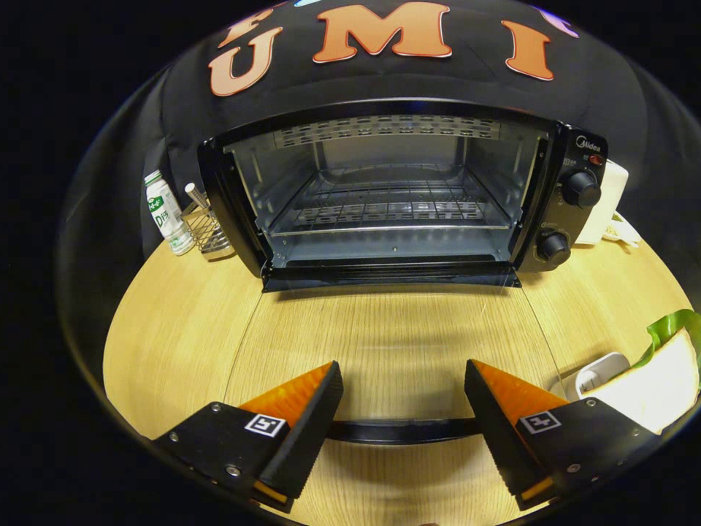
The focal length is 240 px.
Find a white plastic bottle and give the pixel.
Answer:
(165, 212)

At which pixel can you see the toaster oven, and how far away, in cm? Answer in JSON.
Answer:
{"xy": [393, 193], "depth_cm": 28.9}

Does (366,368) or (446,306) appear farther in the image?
(446,306)

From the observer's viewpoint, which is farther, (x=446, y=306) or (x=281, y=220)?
(x=281, y=220)

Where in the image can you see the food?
[656,383]

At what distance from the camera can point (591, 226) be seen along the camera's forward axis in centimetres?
19.6

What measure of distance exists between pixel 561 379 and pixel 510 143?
242 mm

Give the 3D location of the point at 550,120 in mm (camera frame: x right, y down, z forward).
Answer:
(120, -112, 85)

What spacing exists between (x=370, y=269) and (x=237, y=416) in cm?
16.1

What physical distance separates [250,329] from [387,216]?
191 mm

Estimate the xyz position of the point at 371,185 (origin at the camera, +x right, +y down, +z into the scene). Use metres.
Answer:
(0.025, -0.121, 0.313)

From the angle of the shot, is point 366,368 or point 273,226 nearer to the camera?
point 366,368

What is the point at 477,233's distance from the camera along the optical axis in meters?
0.219

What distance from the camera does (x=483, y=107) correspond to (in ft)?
0.314

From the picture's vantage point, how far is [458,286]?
0.212 meters

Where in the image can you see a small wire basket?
(210, 232)

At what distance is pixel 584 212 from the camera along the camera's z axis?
0.388ft

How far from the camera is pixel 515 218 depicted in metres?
0.158

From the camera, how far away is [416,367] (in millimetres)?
159

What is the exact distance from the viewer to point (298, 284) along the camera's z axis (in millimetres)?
215

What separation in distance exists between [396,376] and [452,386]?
4.3 centimetres

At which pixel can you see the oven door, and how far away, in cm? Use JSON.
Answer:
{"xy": [393, 344], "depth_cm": 17.8}

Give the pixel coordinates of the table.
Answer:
(174, 329)
